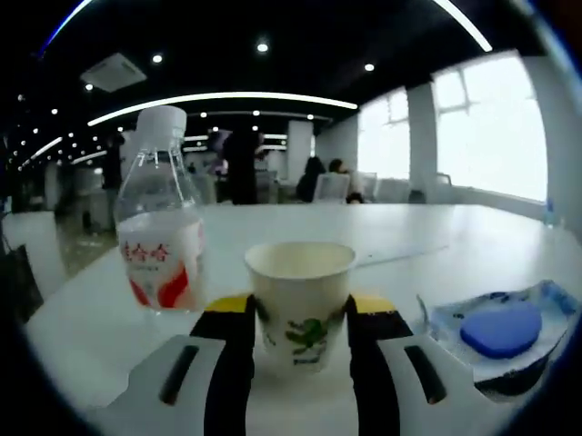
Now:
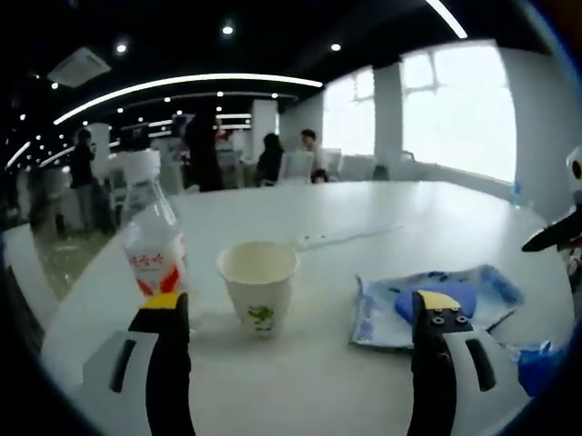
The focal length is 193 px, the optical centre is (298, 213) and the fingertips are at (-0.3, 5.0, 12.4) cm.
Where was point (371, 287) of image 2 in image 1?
[436, 313]
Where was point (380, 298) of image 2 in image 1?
[445, 325]
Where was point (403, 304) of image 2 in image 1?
[472, 332]
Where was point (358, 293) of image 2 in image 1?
[423, 320]
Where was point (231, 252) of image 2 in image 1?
[268, 248]
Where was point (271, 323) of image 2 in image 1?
[320, 351]
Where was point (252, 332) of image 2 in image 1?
[288, 368]
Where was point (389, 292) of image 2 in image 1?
[454, 319]
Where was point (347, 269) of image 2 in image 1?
[395, 291]
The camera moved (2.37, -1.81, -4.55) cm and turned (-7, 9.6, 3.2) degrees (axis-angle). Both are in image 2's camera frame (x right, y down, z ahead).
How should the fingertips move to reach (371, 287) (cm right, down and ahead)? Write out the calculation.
In image 1: (436, 313)
Lens distortion: too large to triangulate
Depth ≈ 20.9 cm
Right of the camera ≈ 8.8 cm
Down from the camera ≈ 9.0 cm
Offset = (right, down, depth) - fingertips = (8.8, 9.0, 20.9) - (-0.3, 5.0, 12.4) = (9.1, 4.0, 8.5) cm
Between the fingers? no
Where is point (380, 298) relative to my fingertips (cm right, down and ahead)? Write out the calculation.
In image 1: (445, 325)
Lens distortion: too large to triangulate
Depth ≈ 19.2 cm
Right of the camera ≈ 9.4 cm
Down from the camera ≈ 9.8 cm
Offset = (right, down, depth) - fingertips = (9.4, 9.8, 19.2) - (-0.3, 5.0, 12.4) = (9.7, 4.8, 6.8) cm
Between the fingers? no
